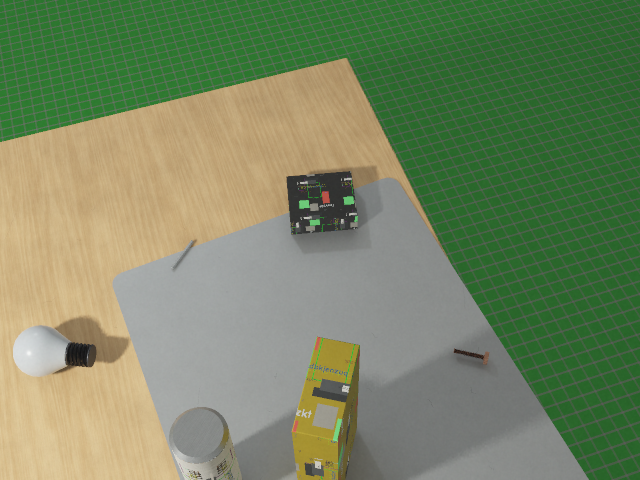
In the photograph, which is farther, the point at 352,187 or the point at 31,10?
the point at 31,10

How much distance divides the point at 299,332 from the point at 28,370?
0.967ft

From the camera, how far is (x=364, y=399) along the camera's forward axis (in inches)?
35.60

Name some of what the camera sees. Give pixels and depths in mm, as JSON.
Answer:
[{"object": "can", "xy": [204, 446], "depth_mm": 737}, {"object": "bulb", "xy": [49, 351], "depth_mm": 894}]

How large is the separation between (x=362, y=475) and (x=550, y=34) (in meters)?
1.961

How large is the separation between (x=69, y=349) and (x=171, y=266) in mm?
161

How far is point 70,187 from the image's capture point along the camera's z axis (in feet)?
3.554

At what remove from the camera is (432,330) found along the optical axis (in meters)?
0.951

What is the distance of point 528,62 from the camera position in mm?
2435

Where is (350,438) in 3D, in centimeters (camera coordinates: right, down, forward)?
(3.0, 19.3, 82.0)

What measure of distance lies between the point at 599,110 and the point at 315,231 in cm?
154.6

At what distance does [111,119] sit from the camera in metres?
1.151

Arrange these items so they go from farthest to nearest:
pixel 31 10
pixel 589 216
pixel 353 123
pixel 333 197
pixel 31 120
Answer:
pixel 31 10
pixel 31 120
pixel 589 216
pixel 353 123
pixel 333 197

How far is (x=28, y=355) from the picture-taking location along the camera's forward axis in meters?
0.888

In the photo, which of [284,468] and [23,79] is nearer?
[284,468]

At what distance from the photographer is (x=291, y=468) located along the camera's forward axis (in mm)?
862

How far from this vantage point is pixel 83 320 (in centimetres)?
96.9

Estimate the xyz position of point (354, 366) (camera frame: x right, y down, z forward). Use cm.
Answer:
(3.0, 10.9, 72.2)
